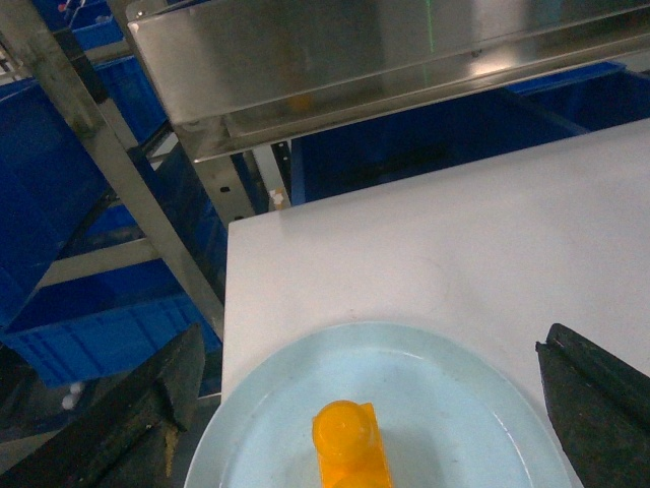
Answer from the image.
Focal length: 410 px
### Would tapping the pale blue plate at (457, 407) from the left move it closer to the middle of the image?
no

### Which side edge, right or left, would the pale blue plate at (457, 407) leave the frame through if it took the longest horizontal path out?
left

